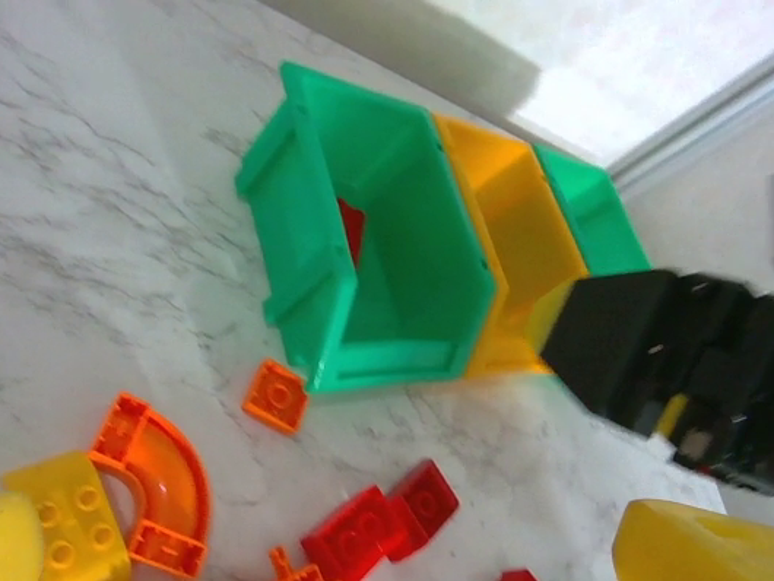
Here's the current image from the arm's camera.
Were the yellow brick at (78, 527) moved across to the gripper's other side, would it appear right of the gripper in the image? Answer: yes
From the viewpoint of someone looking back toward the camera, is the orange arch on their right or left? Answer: right
